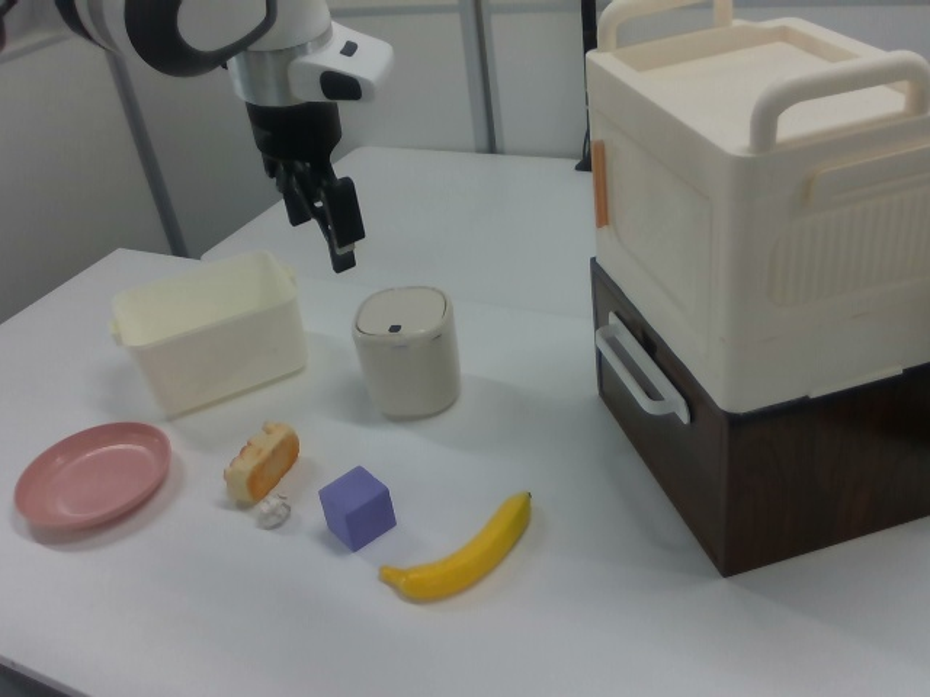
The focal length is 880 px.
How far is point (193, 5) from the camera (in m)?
0.579
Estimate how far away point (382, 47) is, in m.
0.713
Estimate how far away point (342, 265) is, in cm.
80.5
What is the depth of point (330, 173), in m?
0.760
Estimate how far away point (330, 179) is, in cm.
74.9
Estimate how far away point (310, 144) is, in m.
0.736
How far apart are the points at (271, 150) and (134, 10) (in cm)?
18.6
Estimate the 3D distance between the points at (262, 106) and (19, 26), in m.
0.183
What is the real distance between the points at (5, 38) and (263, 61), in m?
0.177
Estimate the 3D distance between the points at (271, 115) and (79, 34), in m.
0.149
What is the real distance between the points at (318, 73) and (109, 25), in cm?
15.6
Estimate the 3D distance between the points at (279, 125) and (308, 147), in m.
0.030
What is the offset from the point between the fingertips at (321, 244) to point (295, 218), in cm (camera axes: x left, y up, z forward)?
2.9, 2.8, 1.9
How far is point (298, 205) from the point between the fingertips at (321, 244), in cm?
4.9
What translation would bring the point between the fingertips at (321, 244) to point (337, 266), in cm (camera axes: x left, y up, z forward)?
-2.1, -2.5, -3.8
